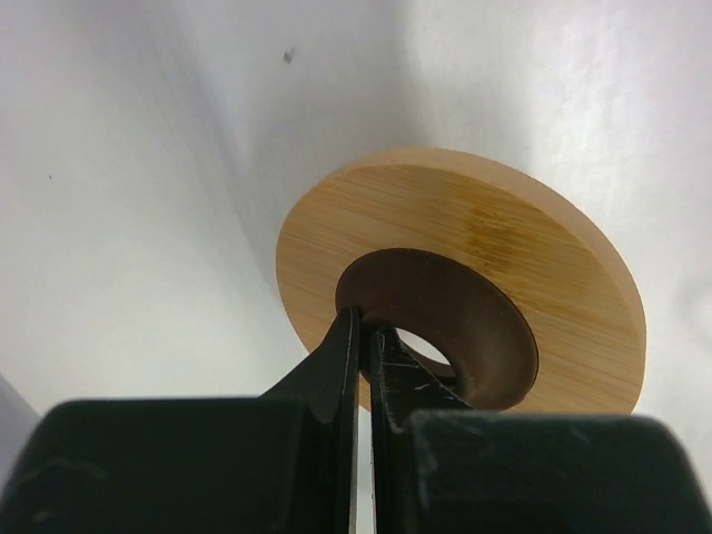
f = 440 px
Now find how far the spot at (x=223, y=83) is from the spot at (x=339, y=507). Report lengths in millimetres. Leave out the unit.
136
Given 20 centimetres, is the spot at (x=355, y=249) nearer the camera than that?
yes
